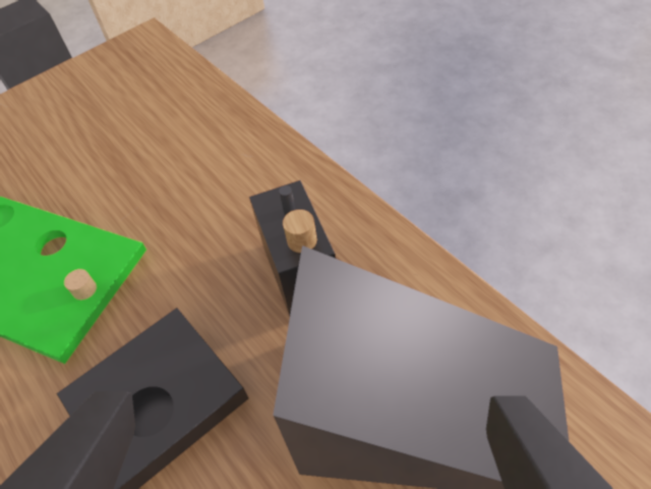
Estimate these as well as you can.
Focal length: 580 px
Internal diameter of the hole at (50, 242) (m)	0.025
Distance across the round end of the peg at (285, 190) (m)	0.008
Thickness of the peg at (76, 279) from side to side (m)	0.017
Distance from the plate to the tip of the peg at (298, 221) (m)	0.020
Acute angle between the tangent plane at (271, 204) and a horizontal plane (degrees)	0
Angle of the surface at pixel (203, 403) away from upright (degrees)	90
